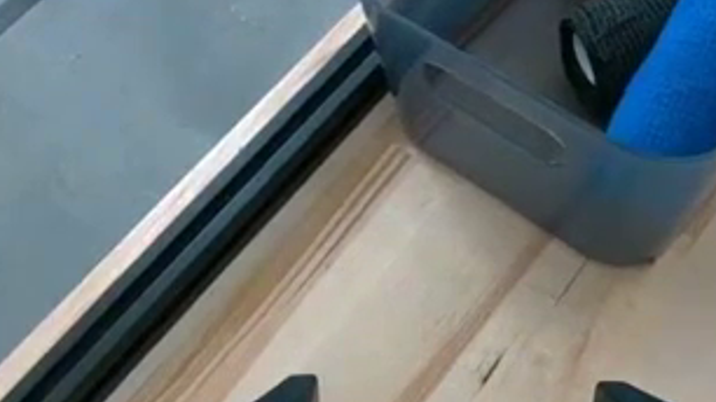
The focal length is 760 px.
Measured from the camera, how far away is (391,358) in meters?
0.271

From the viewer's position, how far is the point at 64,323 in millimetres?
285

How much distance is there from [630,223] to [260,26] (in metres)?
1.411

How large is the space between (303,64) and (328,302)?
4.65 inches

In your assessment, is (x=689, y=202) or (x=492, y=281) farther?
(x=492, y=281)

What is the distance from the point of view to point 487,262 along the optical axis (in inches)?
11.27

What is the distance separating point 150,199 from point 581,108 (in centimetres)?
117.2

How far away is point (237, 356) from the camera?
280mm

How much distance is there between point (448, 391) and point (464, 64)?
111 millimetres

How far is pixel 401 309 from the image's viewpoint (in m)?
0.281

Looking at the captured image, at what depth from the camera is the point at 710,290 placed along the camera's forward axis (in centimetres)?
26.8

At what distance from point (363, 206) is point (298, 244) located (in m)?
0.030

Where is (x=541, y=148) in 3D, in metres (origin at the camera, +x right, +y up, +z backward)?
(0.058, 0.016, -0.242)

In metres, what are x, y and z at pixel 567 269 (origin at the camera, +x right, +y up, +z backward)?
(0.079, -0.026, -0.280)

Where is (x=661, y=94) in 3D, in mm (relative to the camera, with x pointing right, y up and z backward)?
(100, 35, -251)

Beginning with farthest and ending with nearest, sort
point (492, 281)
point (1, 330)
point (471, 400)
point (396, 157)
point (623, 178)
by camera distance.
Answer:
point (1, 330) → point (396, 157) → point (492, 281) → point (471, 400) → point (623, 178)

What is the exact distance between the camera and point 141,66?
5.177 ft

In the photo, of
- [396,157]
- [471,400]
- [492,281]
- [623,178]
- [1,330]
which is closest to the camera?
[623,178]

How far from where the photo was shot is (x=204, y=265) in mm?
295

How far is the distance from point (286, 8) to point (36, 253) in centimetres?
68.5

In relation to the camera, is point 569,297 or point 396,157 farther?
point 396,157

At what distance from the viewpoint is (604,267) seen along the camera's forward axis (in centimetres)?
27.8

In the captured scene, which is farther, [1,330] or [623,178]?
[1,330]
